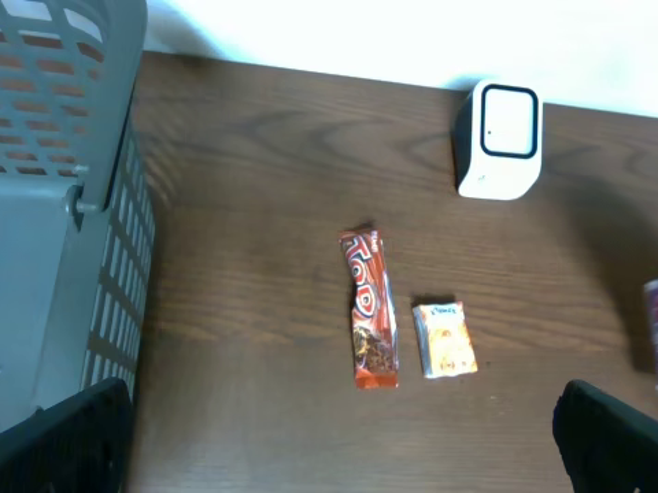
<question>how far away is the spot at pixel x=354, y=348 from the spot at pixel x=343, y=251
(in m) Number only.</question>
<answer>0.110</answer>
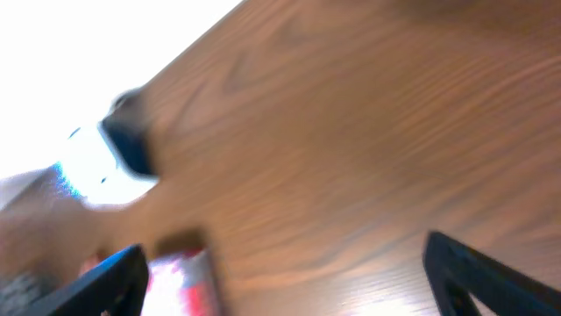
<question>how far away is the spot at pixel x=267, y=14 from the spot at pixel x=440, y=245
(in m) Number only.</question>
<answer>0.320</answer>
